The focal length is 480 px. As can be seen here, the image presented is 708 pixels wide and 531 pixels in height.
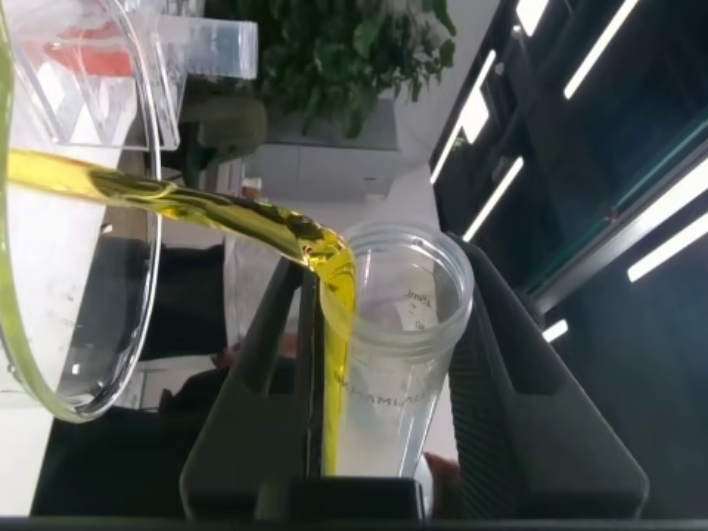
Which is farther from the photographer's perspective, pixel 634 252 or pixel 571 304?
pixel 571 304

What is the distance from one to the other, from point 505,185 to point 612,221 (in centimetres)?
174.4

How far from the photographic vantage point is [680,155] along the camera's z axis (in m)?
2.894

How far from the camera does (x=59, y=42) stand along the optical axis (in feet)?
0.829

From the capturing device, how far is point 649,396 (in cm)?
358.3

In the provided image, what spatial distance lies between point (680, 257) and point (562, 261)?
0.786 metres

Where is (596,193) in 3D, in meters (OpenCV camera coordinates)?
(1.984, -0.585, 3.943)

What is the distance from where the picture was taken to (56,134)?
0.285 meters

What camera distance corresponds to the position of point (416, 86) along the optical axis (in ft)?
10.297

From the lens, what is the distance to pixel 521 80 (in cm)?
491.9

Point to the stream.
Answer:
[142,186]

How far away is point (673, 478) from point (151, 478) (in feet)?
12.759

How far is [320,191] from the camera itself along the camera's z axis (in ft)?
12.210

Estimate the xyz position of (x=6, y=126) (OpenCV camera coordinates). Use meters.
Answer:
(-0.175, -0.070, 0.236)

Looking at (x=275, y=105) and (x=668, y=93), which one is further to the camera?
(x=668, y=93)

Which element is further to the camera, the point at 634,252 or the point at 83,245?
the point at 634,252

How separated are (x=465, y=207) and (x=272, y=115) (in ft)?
10.883

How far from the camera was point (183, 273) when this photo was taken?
1.109m
